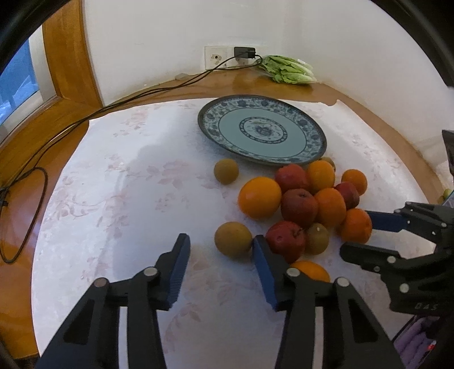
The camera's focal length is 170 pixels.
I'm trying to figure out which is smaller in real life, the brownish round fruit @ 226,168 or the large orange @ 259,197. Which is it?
The brownish round fruit.
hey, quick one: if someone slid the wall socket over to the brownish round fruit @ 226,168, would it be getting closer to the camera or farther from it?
Closer.
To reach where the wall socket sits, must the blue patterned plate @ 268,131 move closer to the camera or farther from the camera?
Farther.
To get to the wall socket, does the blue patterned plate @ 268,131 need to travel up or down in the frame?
Up.
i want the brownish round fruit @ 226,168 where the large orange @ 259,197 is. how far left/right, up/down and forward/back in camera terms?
23 millimetres right, 26 millimetres down and 30 millimetres back.
